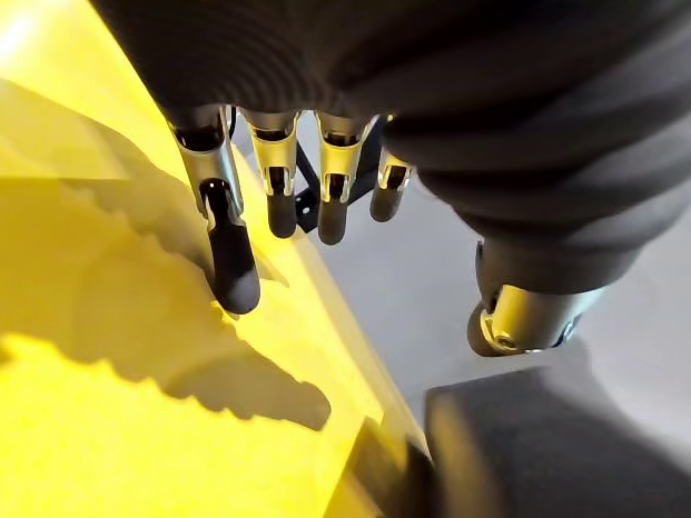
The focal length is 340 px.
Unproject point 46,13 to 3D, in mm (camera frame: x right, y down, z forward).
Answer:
(-77, -63, 88)

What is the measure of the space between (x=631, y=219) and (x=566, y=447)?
1.75 inches

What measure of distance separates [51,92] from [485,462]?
4.63 inches

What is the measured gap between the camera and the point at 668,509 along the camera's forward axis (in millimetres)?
68

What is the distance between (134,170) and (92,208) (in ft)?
0.071

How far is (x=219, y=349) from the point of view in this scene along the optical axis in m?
0.063

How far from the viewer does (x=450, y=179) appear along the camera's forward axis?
0.073 m

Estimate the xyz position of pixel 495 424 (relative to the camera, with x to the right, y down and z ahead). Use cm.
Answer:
(4.4, 4.9, 9.7)

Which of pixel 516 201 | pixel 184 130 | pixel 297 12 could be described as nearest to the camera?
pixel 297 12

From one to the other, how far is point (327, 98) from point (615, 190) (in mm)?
47

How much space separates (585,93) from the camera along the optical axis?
0.152 ft

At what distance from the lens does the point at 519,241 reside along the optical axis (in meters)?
0.068

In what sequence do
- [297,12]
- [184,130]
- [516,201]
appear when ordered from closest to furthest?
[297,12], [516,201], [184,130]

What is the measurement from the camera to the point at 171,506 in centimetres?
4.3

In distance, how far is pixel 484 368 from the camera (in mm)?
599

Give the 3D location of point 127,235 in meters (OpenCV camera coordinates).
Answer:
(-0.040, -0.004, 0.063)

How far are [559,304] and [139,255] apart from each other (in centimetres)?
8.8

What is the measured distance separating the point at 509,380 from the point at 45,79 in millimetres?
146

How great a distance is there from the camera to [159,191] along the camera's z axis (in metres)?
0.081

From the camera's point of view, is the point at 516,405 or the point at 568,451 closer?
the point at 568,451

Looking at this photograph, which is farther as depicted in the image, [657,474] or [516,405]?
[516,405]

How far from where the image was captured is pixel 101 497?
0.036m

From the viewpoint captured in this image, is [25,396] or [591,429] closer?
[25,396]
